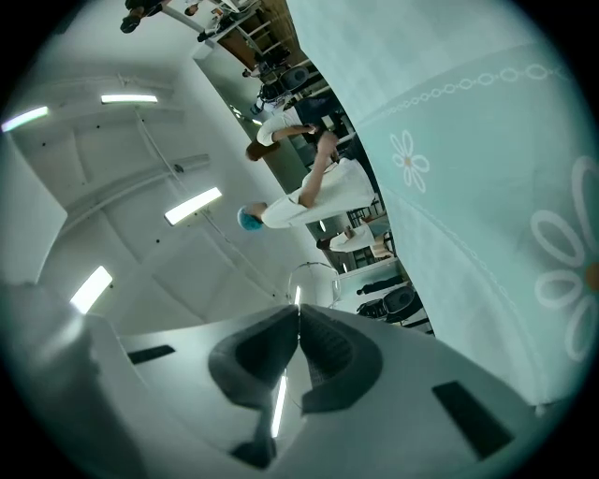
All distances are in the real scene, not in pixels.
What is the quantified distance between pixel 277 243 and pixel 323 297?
238.0 cm

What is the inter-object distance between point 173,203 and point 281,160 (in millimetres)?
5032

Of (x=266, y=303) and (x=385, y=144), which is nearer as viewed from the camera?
(x=385, y=144)

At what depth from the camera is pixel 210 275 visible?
8.486ft

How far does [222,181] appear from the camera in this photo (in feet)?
11.420

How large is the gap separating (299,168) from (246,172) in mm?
4014

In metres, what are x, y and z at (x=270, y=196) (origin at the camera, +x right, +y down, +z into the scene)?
(-0.754, -1.069, 3.619)

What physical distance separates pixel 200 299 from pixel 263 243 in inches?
96.65

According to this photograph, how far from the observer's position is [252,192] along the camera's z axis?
3.598 meters

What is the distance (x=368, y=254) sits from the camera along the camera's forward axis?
469.8 cm

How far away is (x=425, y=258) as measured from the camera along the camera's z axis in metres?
0.349

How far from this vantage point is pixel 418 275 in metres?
0.457

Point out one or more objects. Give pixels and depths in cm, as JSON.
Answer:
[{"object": "lens", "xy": [314, 278], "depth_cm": 510.0}]

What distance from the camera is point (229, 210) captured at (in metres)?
3.541

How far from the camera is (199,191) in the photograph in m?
2.824

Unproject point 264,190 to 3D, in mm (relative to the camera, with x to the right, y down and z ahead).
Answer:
(-892, -1228, 3541)

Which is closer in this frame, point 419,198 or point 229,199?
point 419,198
